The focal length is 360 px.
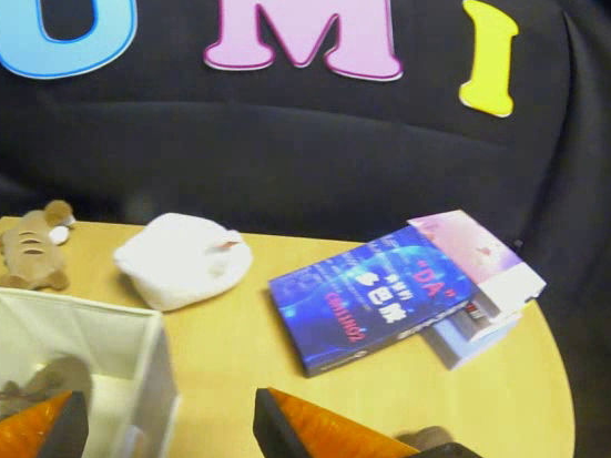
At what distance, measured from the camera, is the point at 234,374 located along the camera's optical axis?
0.417 metres

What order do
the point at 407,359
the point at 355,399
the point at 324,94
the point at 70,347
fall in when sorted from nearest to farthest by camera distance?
the point at 70,347 → the point at 355,399 → the point at 407,359 → the point at 324,94

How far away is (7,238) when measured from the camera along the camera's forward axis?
1.595 feet

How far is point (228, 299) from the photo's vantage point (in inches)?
20.80

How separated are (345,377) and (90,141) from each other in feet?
2.131

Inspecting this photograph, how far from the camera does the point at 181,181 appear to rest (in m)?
0.682

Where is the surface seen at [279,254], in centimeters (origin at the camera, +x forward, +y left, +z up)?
(65.1, 4.5, -5.2)

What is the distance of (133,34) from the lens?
49.2 cm

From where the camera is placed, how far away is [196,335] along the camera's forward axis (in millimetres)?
458

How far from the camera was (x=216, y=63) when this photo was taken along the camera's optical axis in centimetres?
55.8

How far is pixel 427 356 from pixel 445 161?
470mm

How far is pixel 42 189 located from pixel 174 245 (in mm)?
465

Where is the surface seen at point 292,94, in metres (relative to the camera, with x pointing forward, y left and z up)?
(0.617, 0.007, 0.273)

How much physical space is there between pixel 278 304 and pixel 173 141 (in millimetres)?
394

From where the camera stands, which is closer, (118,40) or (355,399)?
(355,399)

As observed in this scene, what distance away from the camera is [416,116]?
2.236 feet

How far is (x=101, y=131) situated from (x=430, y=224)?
641 mm

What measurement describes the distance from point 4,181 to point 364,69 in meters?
0.822

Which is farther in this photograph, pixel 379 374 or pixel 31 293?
pixel 379 374

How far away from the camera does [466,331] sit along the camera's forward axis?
0.481 m

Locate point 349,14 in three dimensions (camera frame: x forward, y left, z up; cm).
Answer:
(54.6, -12.3, 42.8)

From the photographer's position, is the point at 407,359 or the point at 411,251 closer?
the point at 407,359

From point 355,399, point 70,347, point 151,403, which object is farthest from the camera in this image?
point 355,399
